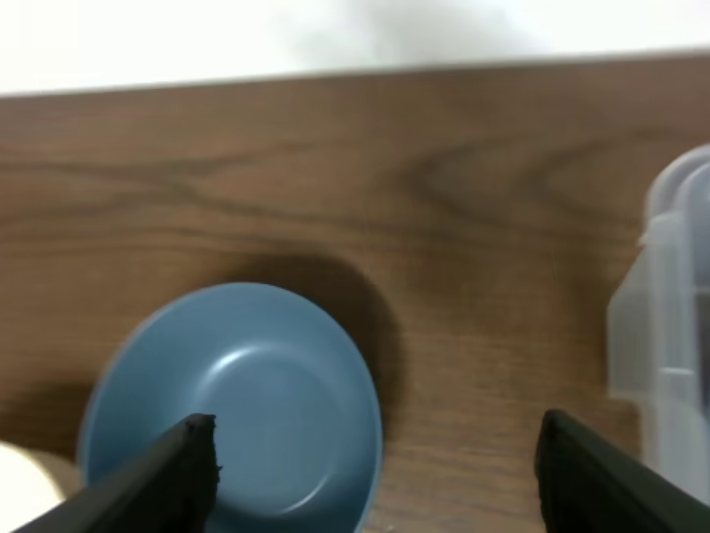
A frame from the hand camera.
(1) What direction, left or right, puts the gripper in line with the blue bowl at (241, 356)?
Solution: Left
